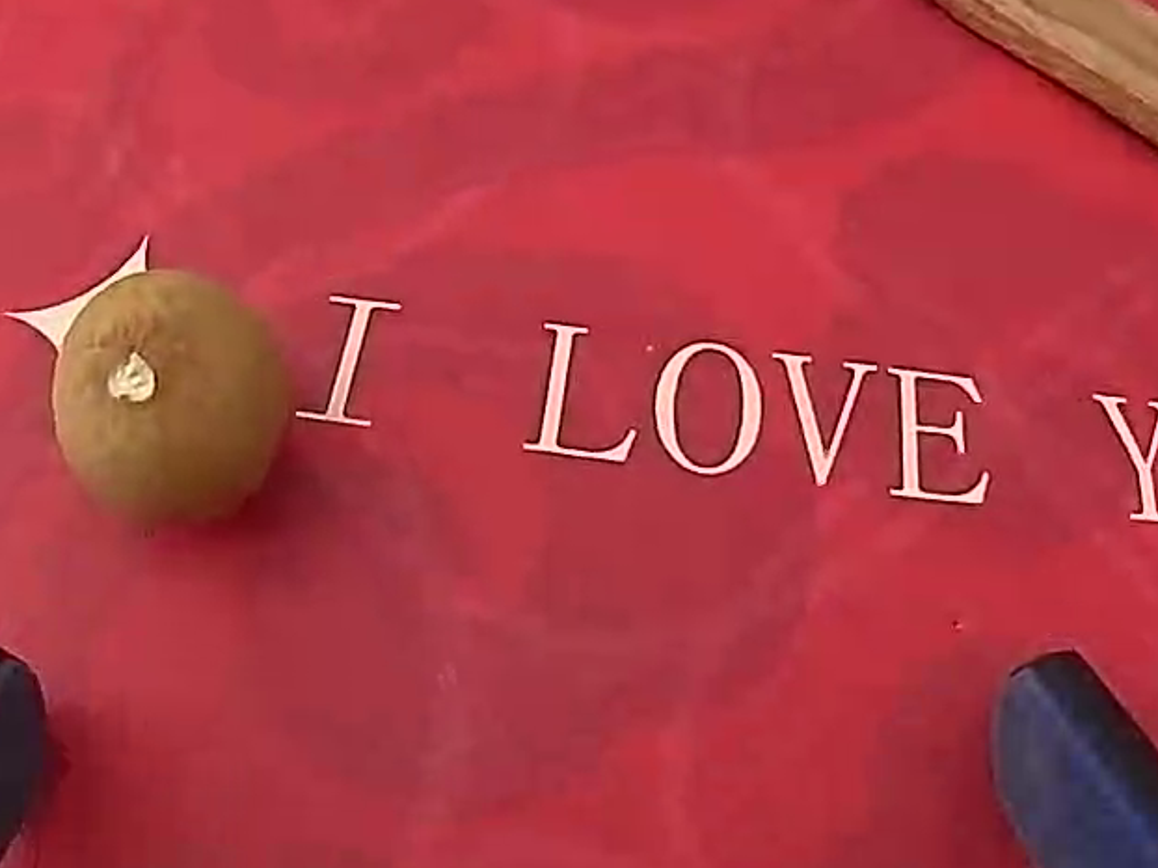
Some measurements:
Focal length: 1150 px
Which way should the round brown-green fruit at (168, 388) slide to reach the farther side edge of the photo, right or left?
Right.
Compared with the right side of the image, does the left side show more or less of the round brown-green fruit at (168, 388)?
More.
